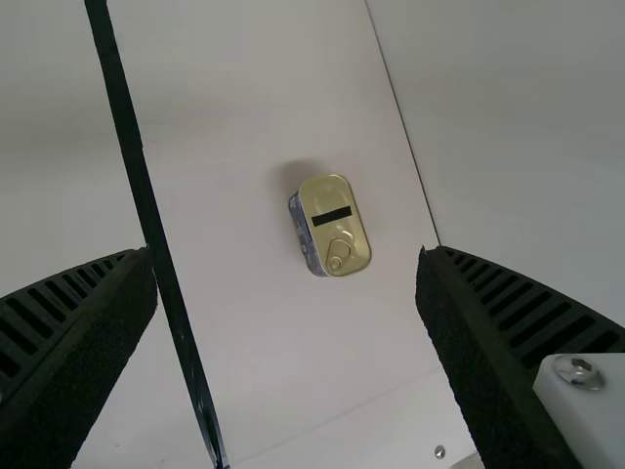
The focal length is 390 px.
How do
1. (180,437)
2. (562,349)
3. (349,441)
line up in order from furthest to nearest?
(349,441)
(180,437)
(562,349)

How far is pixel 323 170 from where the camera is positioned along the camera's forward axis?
0.430 metres

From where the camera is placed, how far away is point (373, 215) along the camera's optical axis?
0.444 metres

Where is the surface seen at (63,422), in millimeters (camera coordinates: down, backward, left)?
(35, -70, 46)

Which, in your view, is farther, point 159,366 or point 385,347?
point 385,347

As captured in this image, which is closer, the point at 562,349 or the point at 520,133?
the point at 562,349

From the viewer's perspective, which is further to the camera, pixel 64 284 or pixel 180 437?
pixel 180 437

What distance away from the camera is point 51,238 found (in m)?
0.330

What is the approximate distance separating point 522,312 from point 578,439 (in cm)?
3.1

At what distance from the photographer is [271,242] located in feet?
1.305

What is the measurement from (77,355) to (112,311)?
0.64 inches

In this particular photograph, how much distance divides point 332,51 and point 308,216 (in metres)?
0.223

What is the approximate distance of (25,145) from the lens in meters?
0.334

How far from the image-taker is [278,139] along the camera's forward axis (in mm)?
417

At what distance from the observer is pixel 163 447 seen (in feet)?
1.102

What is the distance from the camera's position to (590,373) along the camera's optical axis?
0.198ft

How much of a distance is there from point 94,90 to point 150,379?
0.900ft

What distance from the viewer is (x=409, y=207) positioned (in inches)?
18.20

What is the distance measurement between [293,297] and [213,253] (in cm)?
9.3

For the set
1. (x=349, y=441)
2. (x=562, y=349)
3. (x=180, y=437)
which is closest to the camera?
(x=562, y=349)

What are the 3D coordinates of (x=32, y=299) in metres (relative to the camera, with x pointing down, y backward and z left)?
(0.014, -0.083, 0.061)

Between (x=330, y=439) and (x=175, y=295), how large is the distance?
21.3 centimetres

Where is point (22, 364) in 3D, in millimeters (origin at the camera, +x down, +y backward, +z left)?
(23, -67, 52)
